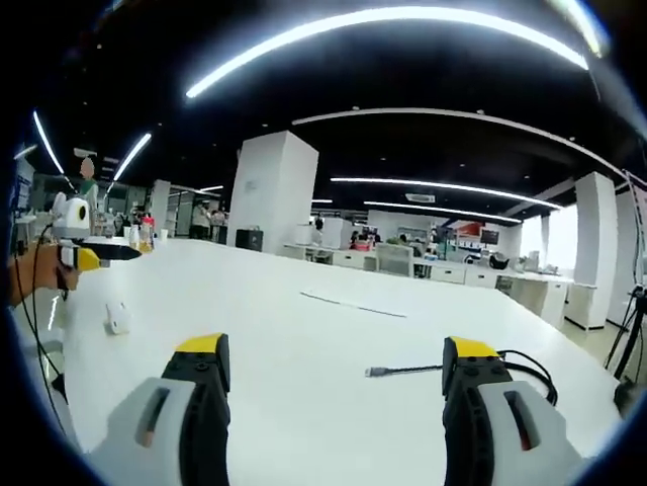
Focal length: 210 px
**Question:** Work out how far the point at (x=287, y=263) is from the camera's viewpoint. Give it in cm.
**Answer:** 111.3 centimetres

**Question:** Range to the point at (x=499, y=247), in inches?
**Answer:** 188.6 inches

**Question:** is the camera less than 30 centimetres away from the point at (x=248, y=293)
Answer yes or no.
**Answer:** No

